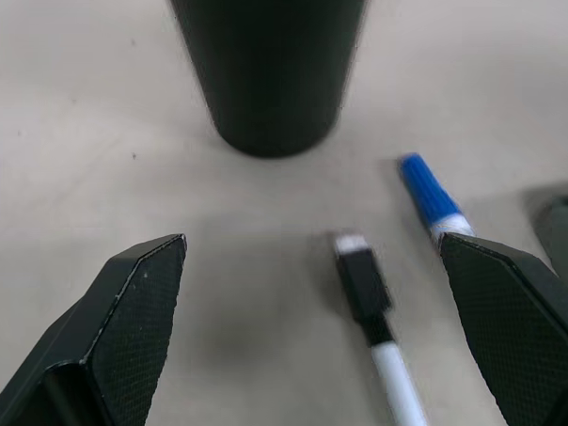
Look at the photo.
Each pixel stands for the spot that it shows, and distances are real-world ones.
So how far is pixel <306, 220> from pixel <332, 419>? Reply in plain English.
My estimate is 6.9 centimeters.
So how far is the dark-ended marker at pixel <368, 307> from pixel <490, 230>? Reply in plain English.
My estimate is 6.1 centimeters.
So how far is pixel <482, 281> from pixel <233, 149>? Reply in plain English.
My estimate is 11.1 centimeters.
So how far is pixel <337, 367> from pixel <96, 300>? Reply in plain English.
My estimate is 8.1 centimeters.
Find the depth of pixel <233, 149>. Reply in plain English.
Pixel <233, 149> sits about 15.9 centimeters away.
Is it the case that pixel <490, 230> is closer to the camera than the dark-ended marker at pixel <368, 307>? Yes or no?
no
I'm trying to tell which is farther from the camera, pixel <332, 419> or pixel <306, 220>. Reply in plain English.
Pixel <306, 220> is further.
